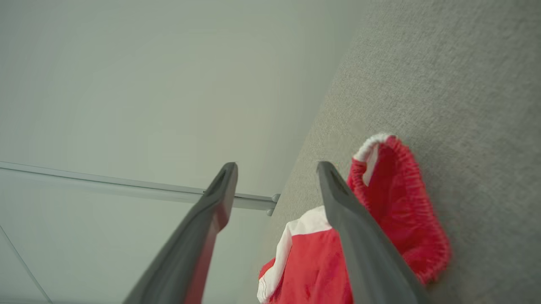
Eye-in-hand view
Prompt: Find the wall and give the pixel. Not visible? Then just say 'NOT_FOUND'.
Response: 127,84

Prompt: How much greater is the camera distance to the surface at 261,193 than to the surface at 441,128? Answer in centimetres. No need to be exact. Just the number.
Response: 62

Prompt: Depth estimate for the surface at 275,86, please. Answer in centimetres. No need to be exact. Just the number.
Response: 52

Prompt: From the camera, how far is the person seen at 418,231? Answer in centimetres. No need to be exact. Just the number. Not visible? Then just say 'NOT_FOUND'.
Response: NOT_FOUND

